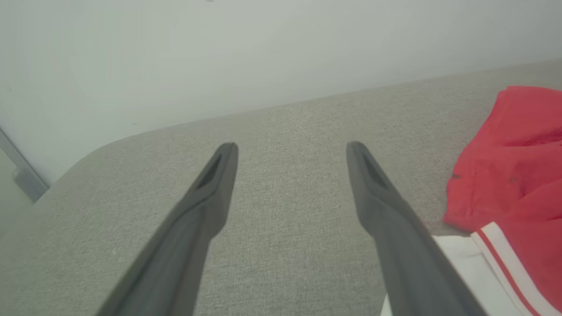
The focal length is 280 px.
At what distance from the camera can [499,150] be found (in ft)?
0.711

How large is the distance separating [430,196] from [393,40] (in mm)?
449

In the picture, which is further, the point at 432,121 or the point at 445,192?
the point at 432,121

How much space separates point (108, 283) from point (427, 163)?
295mm

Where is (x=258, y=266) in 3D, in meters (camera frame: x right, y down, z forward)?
(-0.017, 0.081, 0.217)

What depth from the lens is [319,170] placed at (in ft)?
0.921

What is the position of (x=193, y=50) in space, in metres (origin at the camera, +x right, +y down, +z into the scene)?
(-0.183, -0.224, 0.572)

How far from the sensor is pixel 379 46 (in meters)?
0.562

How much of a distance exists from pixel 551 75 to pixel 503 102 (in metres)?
0.181

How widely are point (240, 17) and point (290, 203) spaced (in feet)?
1.412

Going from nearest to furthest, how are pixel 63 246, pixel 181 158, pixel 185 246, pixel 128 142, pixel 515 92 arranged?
pixel 185 246 < pixel 515 92 < pixel 63 246 < pixel 181 158 < pixel 128 142

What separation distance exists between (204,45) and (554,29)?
78.1 centimetres

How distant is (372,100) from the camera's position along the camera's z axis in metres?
0.388

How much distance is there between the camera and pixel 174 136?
435 mm

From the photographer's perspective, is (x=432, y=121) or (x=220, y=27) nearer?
(x=432, y=121)

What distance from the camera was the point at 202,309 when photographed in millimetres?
203

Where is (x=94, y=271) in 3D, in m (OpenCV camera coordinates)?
(-0.159, 0.097, 0.254)

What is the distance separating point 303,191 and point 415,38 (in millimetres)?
486

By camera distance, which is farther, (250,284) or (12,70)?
(12,70)

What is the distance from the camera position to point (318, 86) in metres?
0.615

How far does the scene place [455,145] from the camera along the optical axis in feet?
0.867

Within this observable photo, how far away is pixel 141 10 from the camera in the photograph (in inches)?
20.68

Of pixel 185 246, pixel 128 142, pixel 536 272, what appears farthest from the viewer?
pixel 128 142
